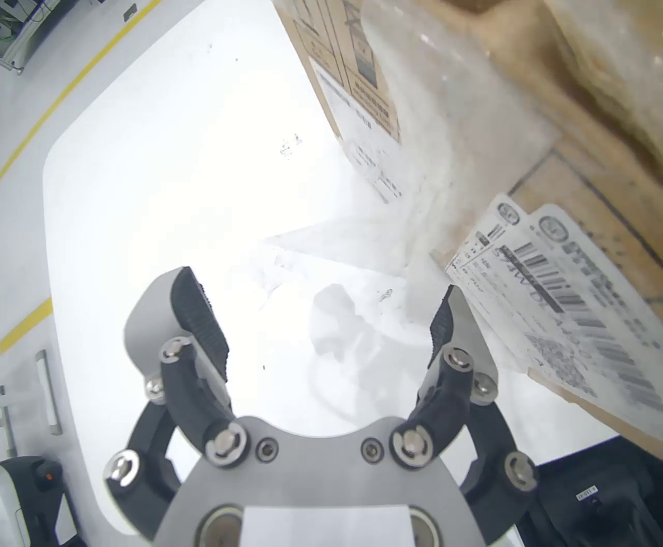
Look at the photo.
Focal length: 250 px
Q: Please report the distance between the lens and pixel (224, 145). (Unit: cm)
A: 25.9cm
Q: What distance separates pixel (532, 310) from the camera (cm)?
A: 8.9cm
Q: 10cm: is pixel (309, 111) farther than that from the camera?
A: Yes
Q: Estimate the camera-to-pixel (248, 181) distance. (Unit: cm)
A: 24.5cm
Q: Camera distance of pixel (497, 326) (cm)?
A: 14.6cm
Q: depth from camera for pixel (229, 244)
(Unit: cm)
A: 24.6cm
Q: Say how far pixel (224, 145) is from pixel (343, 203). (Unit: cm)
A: 15.2cm
